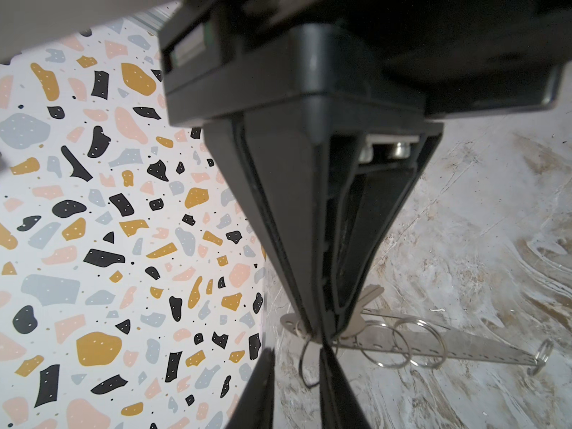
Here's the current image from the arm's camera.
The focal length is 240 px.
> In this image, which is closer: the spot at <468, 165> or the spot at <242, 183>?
spot at <242, 183>
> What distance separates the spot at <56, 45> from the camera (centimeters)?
46.1
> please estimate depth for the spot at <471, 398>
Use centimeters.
26.8
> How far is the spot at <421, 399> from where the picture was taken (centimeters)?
30.7
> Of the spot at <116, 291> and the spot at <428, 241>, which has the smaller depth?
spot at <428, 241>
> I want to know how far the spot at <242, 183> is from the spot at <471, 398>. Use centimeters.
37.4
